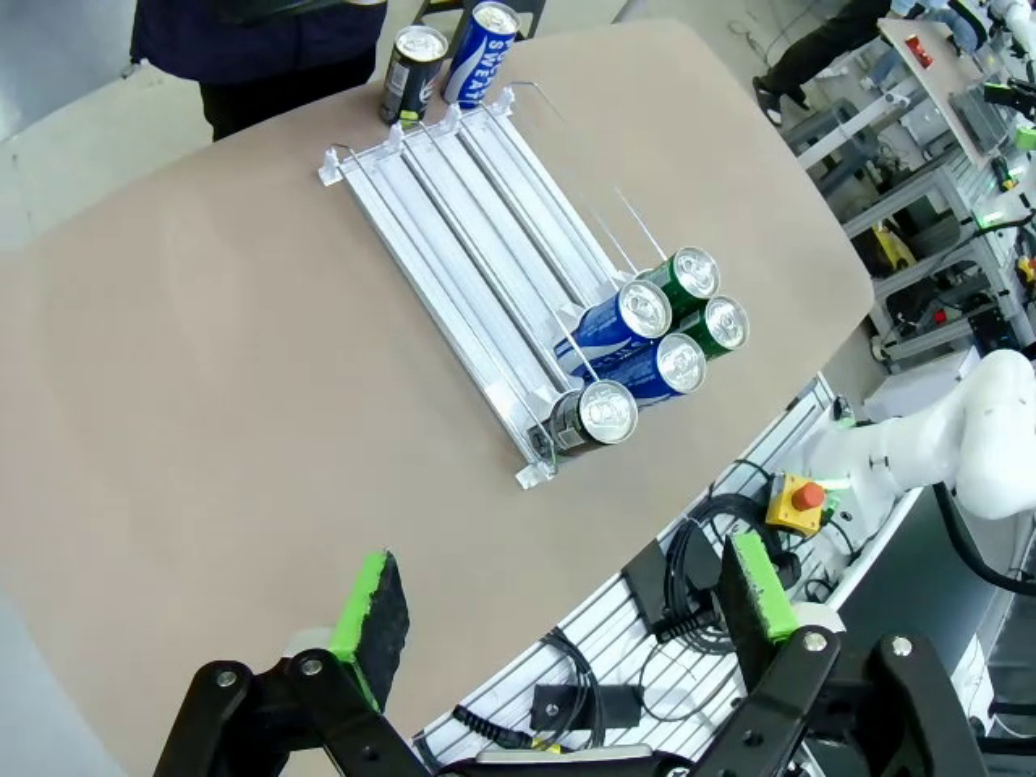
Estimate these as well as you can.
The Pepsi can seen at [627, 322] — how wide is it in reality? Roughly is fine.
~2 in
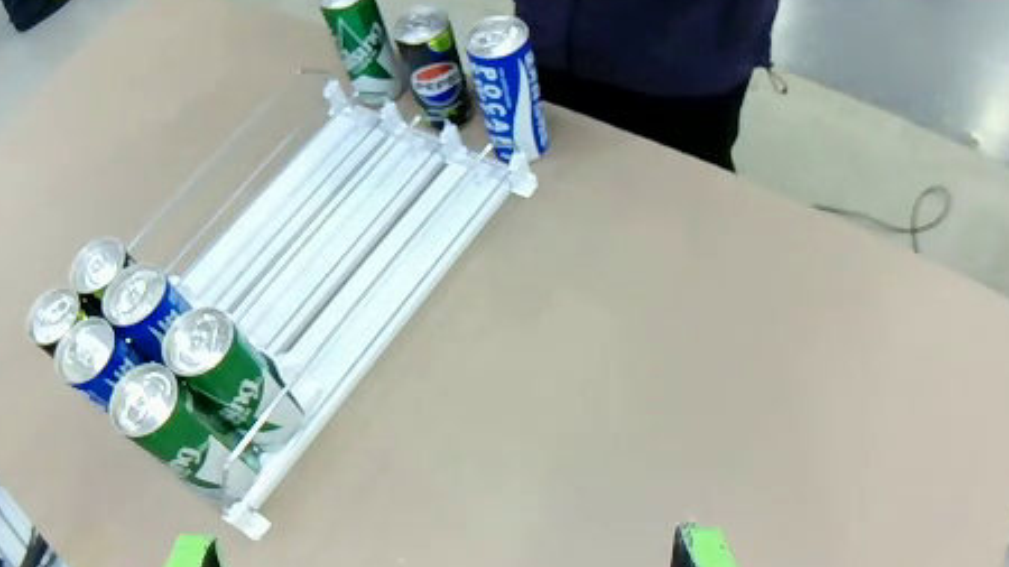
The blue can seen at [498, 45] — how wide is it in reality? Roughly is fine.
~2 in
